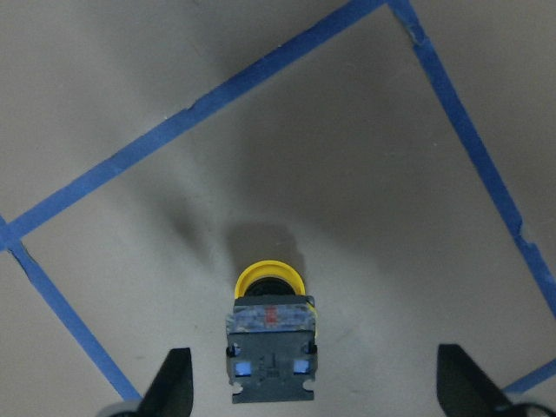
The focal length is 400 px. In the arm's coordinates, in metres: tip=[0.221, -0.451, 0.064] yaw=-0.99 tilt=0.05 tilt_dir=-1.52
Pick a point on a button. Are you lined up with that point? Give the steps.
Button: pixel (269, 335)
Spot straight below the gripper: (311, 354)
Error right in the image: about -0.016 m
Error up in the image: about 0.010 m
Image right, in the arm's axes = (cos(yaw), sin(yaw)) = (cos(-0.99), sin(-0.99)) = (0.549, -0.836)
Image up, in the arm's axes = (-sin(yaw), cos(yaw)) = (0.836, 0.549)
Move = error right * image right + error up * image up = -0.016 * (0.549, -0.836) + 0.010 * (0.836, 0.549) = (0.000, 0.019) m
New position = tip + move = (0.221, -0.451) + (0.000, 0.019) = (0.221, -0.432) m
Length of the move = sqrt(0.000^2 + 0.019^2) = 0.019 m
Lined up (within 0.02 m)? 0.019 < 0.02, so yes
